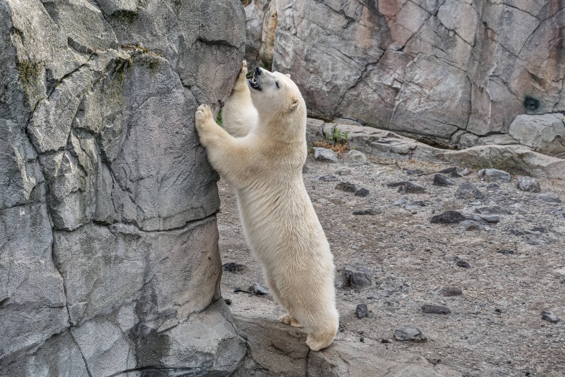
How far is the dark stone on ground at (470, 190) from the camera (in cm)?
863.3
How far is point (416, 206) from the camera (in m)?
8.289
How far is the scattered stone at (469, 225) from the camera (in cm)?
744.5
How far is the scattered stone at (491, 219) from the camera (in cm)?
764.8
